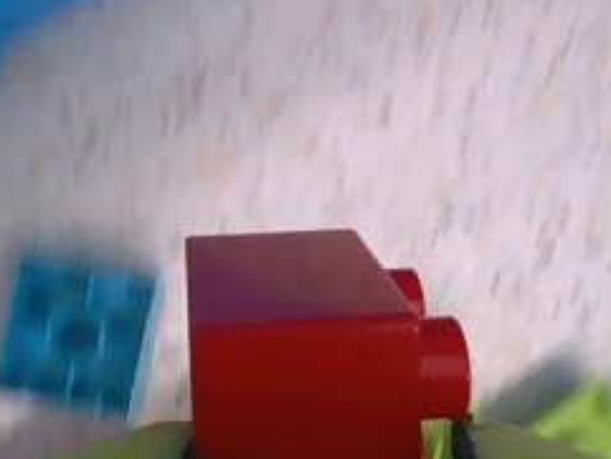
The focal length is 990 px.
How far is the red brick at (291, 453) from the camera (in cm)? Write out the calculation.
Actual span ≈ 2.0 cm
Edge pixels: (196, 456), (424, 449)
Apparent span = sqrt((424 - 196)^2 + (456 - 449)^2) = 228 px
Distance from the camera = focal length * actual span / apparent span = 990 * 2.0 / 228 = 8.7 cm
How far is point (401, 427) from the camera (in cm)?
8.6
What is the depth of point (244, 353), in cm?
8.4
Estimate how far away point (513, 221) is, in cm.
25.0
